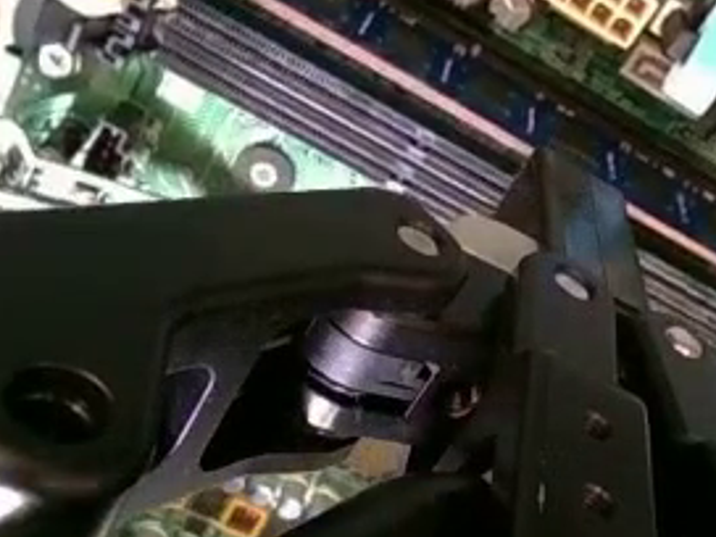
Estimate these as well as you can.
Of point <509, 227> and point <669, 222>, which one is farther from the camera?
From the camera's viewpoint, the farther of point <669, 222> and point <509, 227> is point <669, 222>.

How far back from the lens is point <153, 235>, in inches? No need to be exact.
The scene depth at point <153, 235> is 4 inches.

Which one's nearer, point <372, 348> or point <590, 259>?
Between point <372, 348> and point <590, 259>, the one that comes first in depth is point <372, 348>.

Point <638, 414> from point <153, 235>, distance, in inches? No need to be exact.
From point <638, 414> to point <153, 235> it is 2 inches.

